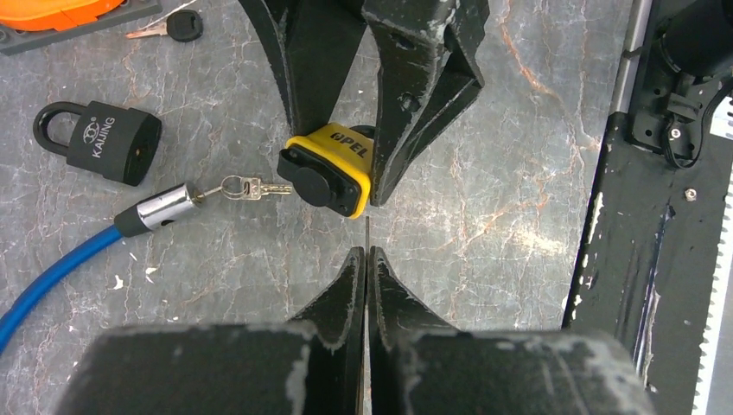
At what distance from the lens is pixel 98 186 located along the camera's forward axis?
29.5 centimetres

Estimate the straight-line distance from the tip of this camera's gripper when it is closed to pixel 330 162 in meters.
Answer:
0.054

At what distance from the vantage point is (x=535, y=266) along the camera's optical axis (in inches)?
12.26

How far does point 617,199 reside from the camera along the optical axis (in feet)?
1.061

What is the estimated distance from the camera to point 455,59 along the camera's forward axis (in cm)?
14.0

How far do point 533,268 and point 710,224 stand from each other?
165 millimetres

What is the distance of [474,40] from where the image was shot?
4.74 inches

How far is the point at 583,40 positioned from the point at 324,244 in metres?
0.298

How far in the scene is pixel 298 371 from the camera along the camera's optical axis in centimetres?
3.2

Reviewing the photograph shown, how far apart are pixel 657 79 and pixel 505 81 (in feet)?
0.451

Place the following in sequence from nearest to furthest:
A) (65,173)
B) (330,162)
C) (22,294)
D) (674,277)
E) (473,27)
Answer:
1. (473,27)
2. (330,162)
3. (22,294)
4. (65,173)
5. (674,277)

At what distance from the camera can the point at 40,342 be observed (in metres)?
0.278

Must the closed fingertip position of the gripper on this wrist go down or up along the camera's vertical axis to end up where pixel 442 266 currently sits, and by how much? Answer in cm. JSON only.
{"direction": "down", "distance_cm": 2.9}

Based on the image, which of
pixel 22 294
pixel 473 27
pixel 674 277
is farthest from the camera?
pixel 674 277

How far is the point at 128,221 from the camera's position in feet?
0.892

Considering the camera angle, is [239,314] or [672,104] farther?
[672,104]

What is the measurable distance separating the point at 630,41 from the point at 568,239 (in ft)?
0.645

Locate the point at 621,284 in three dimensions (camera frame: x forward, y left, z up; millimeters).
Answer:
(314, -212, -65)

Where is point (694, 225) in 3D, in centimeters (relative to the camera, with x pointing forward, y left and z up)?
(32.2, -28.0, -1.4)

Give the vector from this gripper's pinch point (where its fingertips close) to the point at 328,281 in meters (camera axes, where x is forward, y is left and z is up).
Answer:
(0.149, 0.033, -0.039)

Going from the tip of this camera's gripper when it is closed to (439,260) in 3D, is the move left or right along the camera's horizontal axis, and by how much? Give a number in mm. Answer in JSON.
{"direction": "right", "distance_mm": 57}

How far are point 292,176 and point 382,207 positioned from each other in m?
0.131

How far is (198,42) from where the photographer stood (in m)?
0.314

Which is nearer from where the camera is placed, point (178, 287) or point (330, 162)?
point (330, 162)

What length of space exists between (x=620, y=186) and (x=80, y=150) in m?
0.436

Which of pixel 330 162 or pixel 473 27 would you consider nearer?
pixel 473 27

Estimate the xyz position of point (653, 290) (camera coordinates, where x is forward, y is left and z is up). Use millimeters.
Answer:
(313, -238, -69)
